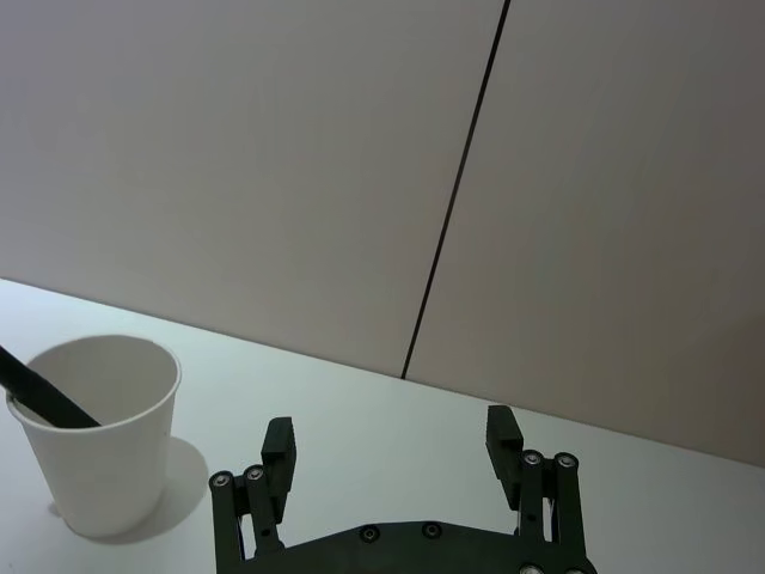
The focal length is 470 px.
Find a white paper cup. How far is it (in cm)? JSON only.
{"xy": [101, 437], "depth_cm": 24.8}
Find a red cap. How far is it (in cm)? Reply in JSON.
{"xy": [42, 396], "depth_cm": 25.0}
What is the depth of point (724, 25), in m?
0.32
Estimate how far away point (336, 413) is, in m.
0.45
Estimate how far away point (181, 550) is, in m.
0.32
